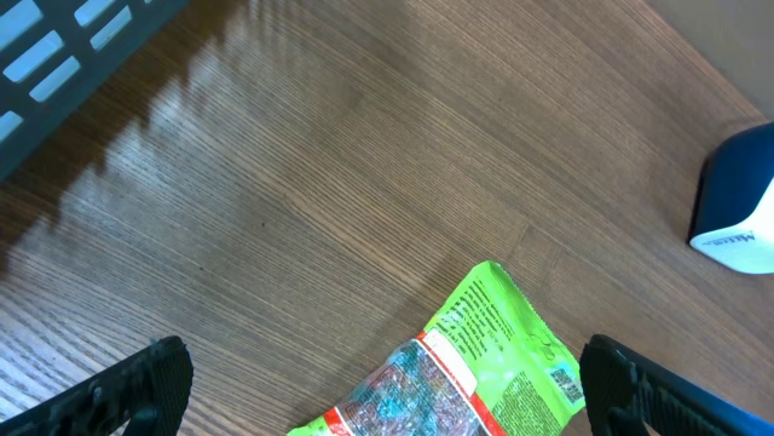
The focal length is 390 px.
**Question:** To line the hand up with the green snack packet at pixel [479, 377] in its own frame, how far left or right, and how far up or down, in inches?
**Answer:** Go 2.4 in right and 5.3 in down.

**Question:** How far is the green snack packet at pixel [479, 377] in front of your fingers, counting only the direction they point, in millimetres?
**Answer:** Close to 115 mm.

